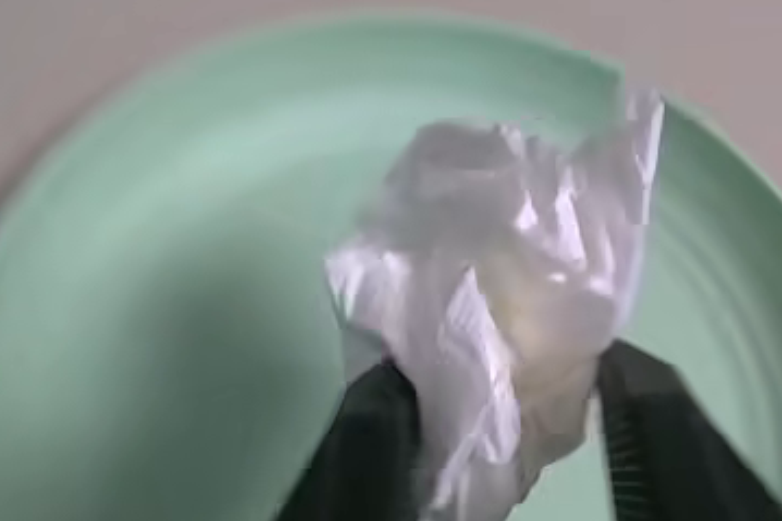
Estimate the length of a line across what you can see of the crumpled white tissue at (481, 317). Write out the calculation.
True span ≈ 4.0 cm
Endpoints: (333, 296), (616, 337)
Span in the image = √((616 − 333)² + (337 − 296)²) = 286 px
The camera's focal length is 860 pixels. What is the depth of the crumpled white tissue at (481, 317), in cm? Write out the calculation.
Depth = focal length × true span ÷ span in the image = 860 × 4.0 ÷ 286 = 12.0 cm
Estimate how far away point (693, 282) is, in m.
0.229
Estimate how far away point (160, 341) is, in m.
0.187
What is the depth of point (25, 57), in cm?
21.8
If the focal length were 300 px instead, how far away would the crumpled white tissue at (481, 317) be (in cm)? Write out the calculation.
Depth = focal length × true span ÷ span in the image = 300 × 4.0 ÷ 286 = 4.2 cm
